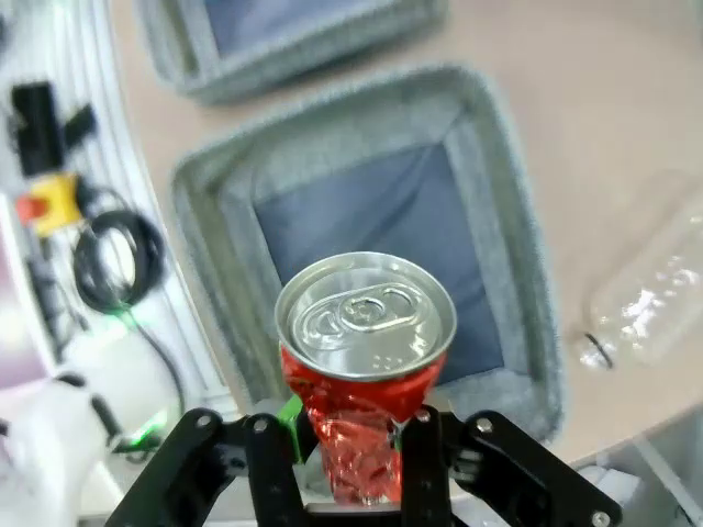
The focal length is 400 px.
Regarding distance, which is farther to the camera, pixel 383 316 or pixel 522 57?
pixel 522 57

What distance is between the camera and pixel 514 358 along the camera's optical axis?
0.318 m

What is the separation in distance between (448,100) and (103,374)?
1.552ft

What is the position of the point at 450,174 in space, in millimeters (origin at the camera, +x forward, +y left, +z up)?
(296, -76, 75)

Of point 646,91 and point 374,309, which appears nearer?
point 374,309

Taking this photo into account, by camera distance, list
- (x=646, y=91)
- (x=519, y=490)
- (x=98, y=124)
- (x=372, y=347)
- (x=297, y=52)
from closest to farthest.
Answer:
(x=519, y=490), (x=372, y=347), (x=297, y=52), (x=646, y=91), (x=98, y=124)

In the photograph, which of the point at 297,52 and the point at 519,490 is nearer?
the point at 519,490

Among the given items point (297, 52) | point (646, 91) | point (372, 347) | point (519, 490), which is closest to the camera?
point (519, 490)

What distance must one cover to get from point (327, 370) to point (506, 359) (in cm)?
25.6

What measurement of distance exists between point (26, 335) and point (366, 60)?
2.024ft

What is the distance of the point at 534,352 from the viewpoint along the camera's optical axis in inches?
11.56

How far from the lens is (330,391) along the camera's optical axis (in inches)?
4.52

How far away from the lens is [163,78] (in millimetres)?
233

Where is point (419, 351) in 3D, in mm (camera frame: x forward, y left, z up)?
(113, -19, -23)

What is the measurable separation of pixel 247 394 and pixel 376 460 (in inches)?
6.79

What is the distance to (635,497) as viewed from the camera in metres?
1.217

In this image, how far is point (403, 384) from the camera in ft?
0.364

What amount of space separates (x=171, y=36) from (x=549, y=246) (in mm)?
353

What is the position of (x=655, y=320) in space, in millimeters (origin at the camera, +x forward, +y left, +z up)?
(315, -302, -49)

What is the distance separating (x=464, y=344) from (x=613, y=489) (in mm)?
1544

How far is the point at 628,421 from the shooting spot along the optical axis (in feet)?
1.125

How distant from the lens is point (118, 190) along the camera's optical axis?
479 millimetres

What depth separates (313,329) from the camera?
122 millimetres
